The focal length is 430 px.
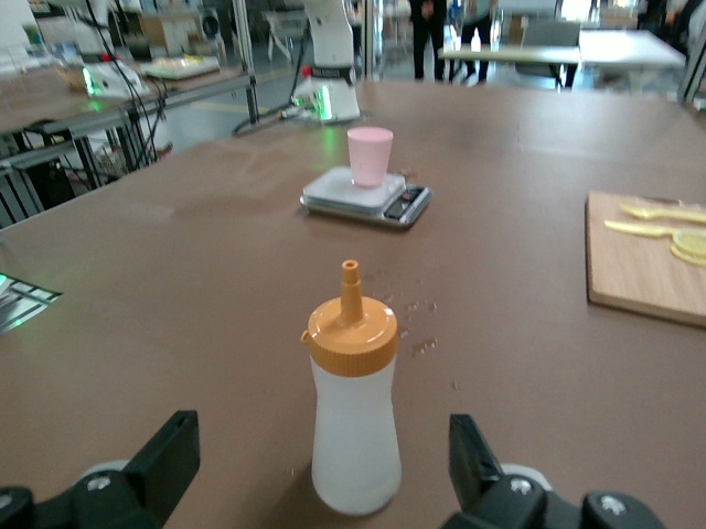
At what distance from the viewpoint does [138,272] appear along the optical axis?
58.8 cm

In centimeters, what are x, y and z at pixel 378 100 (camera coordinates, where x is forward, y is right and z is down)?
(147.3, 7.9, -57.4)

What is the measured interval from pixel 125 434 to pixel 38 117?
1419mm

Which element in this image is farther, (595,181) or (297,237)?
(595,181)

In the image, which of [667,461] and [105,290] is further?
[105,290]

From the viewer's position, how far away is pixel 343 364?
0.785ft

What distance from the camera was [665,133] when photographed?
1.116 m

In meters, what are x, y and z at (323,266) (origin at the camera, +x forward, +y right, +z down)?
(0.597, -0.045, -0.001)

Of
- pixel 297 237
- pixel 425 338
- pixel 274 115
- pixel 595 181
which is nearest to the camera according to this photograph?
pixel 425 338

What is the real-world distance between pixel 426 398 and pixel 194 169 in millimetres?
751

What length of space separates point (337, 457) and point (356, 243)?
39.3 cm

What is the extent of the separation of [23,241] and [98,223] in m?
0.107

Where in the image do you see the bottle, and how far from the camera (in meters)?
(354, 430), 0.277 meters

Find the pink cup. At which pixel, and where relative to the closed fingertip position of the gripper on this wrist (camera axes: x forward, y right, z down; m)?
(370, 153), offset (0.529, 0.034, -0.243)

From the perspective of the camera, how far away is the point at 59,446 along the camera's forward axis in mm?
361

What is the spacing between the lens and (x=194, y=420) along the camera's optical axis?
14.7 centimetres

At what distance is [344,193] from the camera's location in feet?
2.353

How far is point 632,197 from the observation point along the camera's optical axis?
741mm

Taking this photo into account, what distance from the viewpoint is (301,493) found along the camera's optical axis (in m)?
0.329
